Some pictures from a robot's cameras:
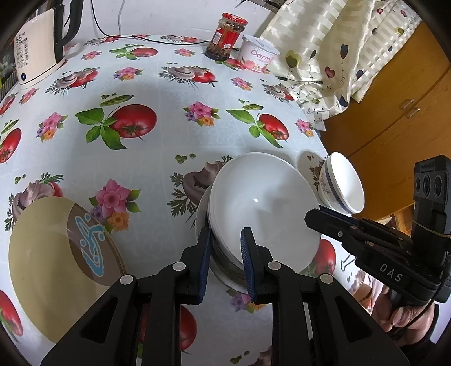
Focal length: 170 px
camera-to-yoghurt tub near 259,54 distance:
34.6 cm
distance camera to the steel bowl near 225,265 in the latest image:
13.9 cm
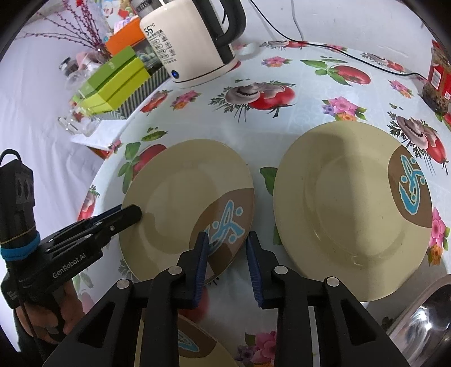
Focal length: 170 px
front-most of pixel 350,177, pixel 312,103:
pixel 350,177
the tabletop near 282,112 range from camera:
17.8 cm
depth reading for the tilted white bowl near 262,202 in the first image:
18.5 cm
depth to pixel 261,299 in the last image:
6.6 cm
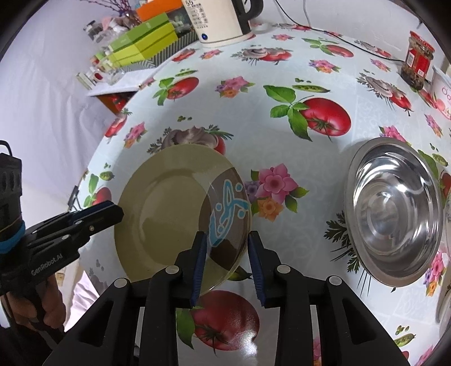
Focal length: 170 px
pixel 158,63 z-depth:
36.9 cm
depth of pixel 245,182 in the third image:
17.1 cm
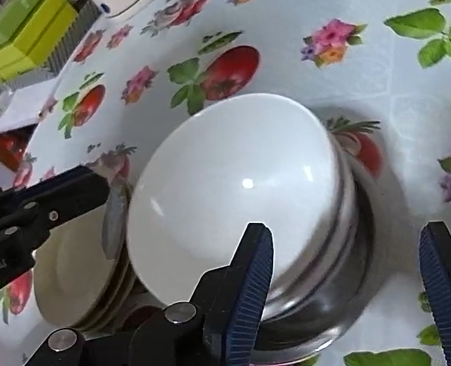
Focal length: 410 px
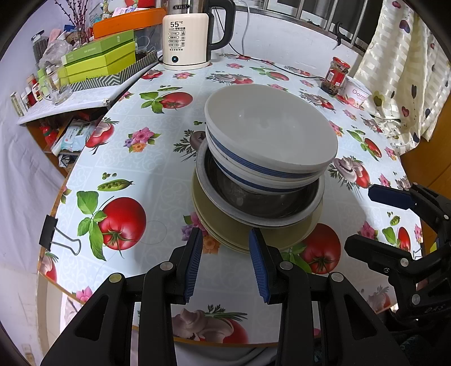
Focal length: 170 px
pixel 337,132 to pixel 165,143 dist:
35.6 cm
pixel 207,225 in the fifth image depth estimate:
16.2 cm
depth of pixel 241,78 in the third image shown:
23.5 cm
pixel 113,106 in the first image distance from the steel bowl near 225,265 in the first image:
25.5 cm
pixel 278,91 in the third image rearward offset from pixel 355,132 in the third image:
5.1 cm
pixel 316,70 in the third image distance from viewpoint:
20.4 cm
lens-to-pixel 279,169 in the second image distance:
12.9 cm
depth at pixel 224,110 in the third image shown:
21.6 cm
